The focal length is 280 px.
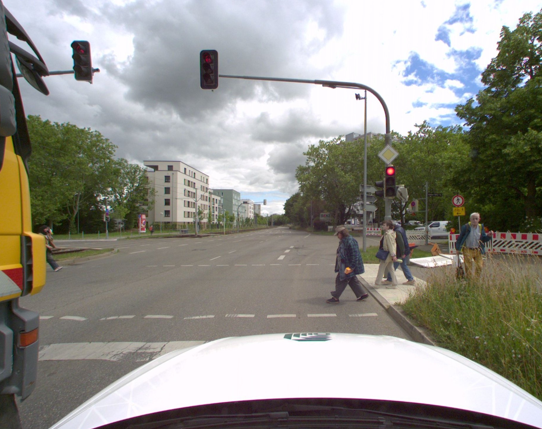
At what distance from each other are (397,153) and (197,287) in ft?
21.0

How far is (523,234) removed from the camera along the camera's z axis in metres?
11.8

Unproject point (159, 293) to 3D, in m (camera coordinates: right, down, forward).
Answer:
(-2.55, 1.81, 6.91)

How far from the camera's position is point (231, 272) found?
9.55 metres

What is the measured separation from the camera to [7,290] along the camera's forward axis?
175 cm

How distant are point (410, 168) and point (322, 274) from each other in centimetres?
2909

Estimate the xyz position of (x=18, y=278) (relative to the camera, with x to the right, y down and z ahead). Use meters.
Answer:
(-1.49, 0.38, 1.87)

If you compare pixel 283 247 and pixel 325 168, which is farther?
pixel 325 168

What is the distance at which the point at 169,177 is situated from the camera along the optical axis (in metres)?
75.3

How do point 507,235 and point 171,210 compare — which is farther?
point 171,210

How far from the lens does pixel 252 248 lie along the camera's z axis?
1833cm

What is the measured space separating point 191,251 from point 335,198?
35.7 metres

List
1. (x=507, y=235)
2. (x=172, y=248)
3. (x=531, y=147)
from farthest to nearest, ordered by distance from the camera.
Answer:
(x=172, y=248), (x=507, y=235), (x=531, y=147)

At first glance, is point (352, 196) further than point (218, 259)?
Yes

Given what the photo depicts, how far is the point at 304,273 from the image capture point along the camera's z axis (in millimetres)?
9060

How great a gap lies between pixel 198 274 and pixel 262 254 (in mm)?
5651

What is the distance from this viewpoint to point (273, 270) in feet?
31.4

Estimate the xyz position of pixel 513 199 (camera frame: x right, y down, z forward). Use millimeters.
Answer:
(15607, -943, 16640)

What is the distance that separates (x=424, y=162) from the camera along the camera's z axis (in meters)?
30.5

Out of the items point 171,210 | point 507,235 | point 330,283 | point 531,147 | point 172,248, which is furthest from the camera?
point 171,210

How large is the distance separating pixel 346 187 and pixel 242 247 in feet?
78.3

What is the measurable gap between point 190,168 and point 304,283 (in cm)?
8096

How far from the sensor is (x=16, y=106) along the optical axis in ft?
5.18
